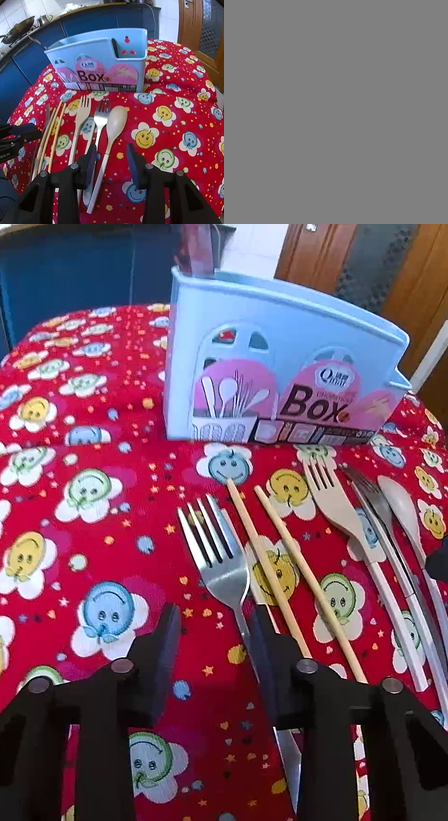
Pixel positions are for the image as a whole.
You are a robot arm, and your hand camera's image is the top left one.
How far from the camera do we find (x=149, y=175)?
0.064 meters

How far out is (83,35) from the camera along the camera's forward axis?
0.168 meters

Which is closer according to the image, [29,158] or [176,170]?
[176,170]

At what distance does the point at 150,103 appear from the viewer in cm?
16.9

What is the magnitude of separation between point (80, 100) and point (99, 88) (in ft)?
0.153

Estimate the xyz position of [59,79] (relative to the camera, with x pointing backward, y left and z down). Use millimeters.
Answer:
(-287, 161, -103)

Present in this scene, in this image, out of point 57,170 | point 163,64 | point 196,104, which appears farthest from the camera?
point 163,64

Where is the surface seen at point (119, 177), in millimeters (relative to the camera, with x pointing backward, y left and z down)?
(-114, -9, 81)

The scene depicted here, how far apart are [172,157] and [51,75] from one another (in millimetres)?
389

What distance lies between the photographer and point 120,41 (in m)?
0.167

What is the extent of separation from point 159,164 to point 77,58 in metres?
0.200

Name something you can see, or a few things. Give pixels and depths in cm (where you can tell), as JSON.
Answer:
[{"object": "light blue utensil box", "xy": [100, 63], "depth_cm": 15.5}, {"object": "tablecloth", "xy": [179, 120], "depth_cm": 14.3}, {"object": "cream spoon", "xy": [114, 127], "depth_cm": 14.8}, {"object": "stove", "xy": [14, 43]}, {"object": "black spoon", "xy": [115, 47]}, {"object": "wooden door", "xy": [214, 34]}]

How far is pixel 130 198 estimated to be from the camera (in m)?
0.095

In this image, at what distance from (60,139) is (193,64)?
39.6 centimetres

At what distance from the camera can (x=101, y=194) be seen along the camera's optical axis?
0.339ft

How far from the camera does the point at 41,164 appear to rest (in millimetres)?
136

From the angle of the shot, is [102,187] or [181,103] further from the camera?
[181,103]

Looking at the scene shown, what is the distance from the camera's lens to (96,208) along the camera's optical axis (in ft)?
0.305
